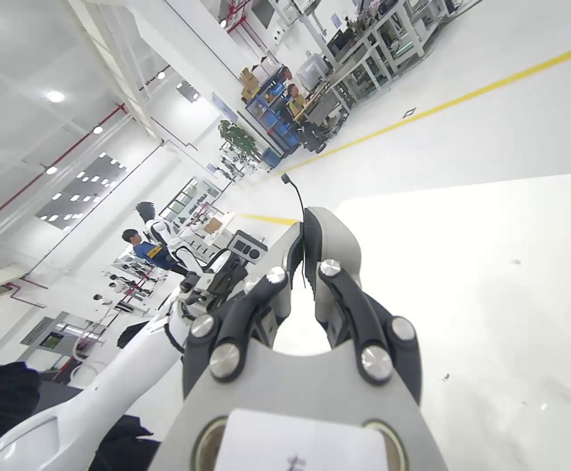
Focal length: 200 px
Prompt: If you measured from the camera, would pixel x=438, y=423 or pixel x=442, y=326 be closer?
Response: pixel x=438, y=423

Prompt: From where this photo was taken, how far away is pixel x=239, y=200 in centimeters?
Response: 600 cm

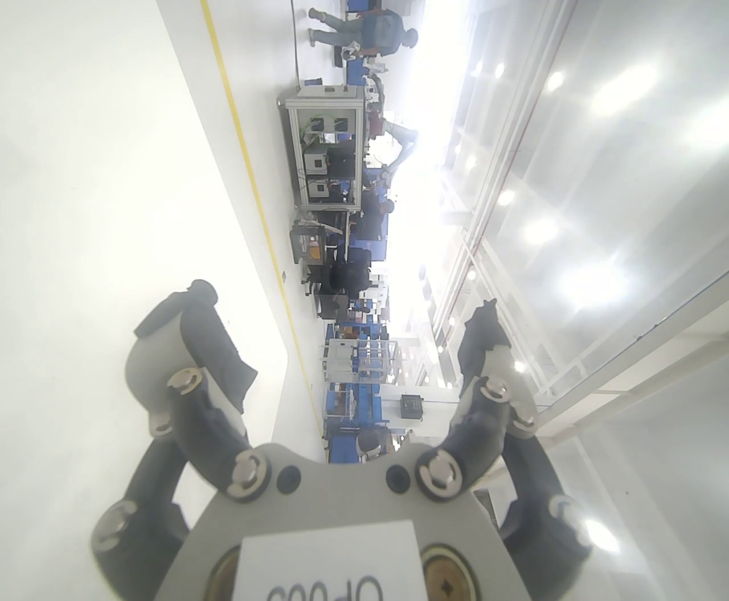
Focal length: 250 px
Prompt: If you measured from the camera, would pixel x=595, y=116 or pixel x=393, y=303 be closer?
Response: pixel x=595, y=116

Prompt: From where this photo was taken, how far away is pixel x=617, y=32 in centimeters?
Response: 326 cm

